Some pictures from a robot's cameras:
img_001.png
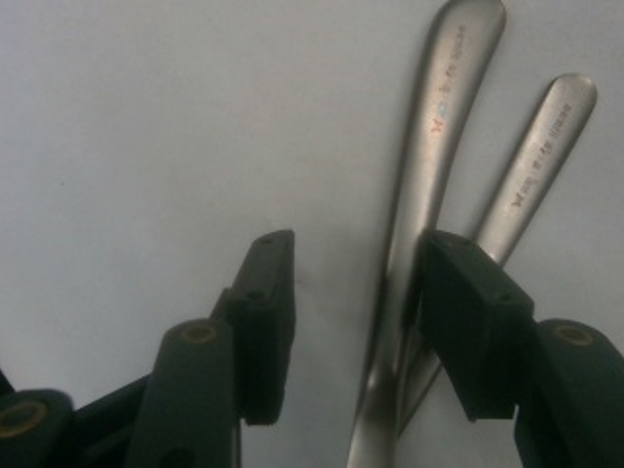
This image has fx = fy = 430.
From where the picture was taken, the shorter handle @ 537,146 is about 11 cm away.
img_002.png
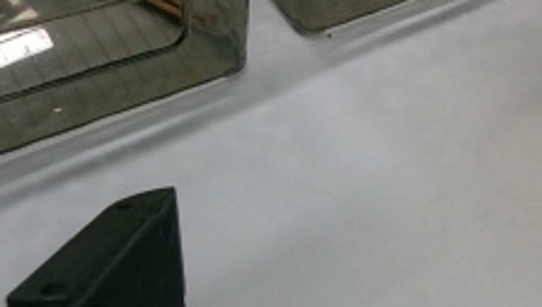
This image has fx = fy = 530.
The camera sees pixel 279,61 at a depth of 28 cm.
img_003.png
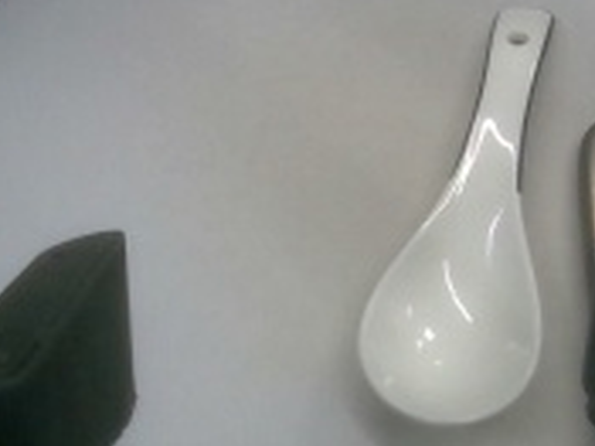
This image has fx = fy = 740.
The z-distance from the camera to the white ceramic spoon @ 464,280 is 19 cm.
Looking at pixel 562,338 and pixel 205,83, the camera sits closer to pixel 562,338.
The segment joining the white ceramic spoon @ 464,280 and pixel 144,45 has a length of 14 cm.
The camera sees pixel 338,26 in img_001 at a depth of 12 cm.
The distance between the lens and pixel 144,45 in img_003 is 26 cm.
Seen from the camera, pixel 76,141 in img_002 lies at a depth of 24 cm.
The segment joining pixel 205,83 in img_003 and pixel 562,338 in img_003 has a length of 14 cm.
